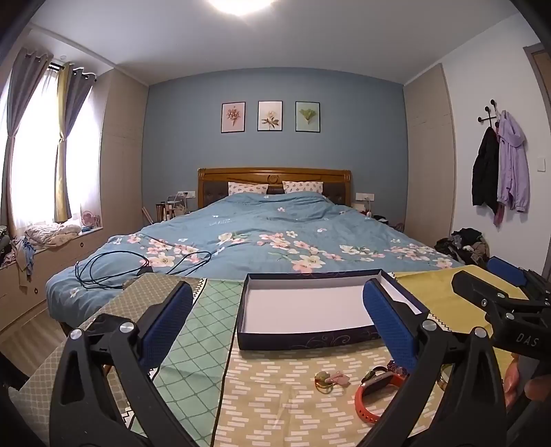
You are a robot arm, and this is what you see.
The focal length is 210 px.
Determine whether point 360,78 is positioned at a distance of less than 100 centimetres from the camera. No
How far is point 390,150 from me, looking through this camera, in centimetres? Around 234.8 centimetres
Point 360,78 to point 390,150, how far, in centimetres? Around 105.8 centimetres
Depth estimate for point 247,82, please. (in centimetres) Around 224.3 centimetres
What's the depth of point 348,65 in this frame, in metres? Around 2.001 metres
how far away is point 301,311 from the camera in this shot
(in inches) Around 13.2 inches
